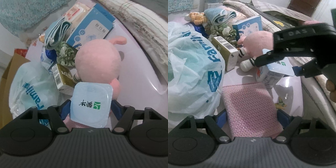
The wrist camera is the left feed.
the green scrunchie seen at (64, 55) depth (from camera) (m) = 0.233
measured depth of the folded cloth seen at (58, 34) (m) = 0.219
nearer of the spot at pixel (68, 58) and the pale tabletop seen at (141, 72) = pale tabletop seen at (141, 72)
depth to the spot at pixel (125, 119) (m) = 0.068
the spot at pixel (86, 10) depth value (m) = 0.256
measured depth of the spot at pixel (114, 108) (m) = 0.106
